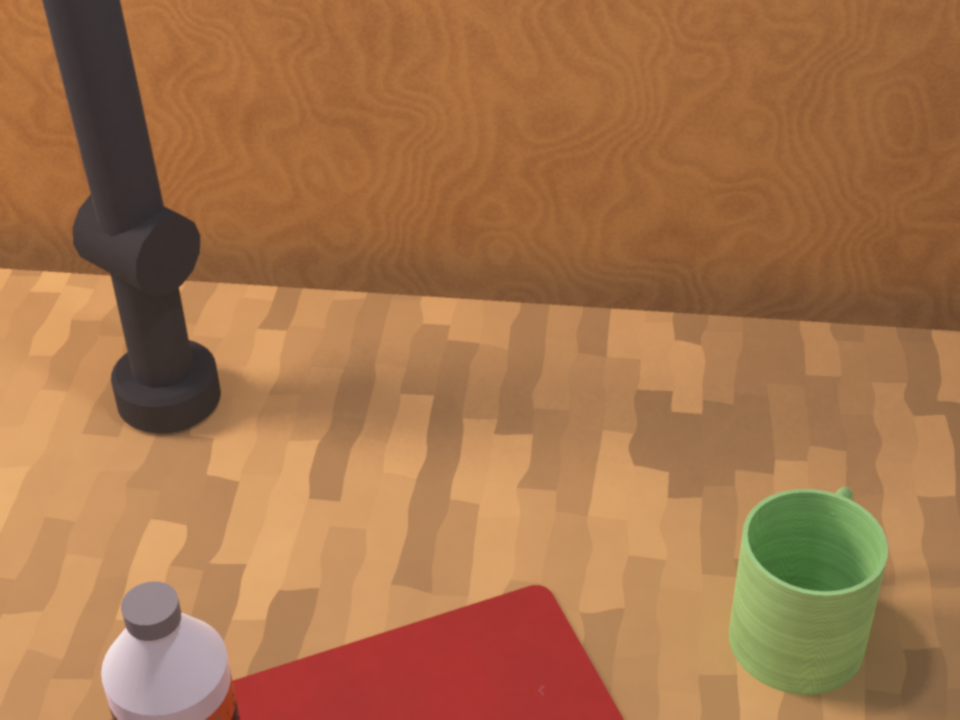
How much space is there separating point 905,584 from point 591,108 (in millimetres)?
430

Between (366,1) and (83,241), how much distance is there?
28.0cm

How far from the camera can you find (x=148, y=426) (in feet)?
3.749

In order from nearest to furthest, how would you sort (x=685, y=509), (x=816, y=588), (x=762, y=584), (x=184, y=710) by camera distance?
(x=184, y=710) < (x=762, y=584) < (x=816, y=588) < (x=685, y=509)

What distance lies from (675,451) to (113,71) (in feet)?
1.580

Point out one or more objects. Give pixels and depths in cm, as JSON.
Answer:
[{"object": "mug", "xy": [800, 621], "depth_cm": 91.6}]

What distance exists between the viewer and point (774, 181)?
1206 mm

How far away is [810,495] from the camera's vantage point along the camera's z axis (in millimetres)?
963

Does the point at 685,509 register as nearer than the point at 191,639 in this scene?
No

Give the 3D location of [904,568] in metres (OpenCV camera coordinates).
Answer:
(0.290, 0.142, 1.038)

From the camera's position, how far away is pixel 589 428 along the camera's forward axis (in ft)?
3.766

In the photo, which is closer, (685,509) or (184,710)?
(184,710)

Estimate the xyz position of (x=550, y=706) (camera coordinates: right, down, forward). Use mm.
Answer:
(44, 217, 954)

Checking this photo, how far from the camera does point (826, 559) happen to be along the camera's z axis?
0.994m

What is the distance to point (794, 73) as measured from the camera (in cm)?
114.1

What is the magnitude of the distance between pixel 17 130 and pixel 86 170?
0.281 meters

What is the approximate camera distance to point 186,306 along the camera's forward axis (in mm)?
1268

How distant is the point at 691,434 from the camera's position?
3.743 ft
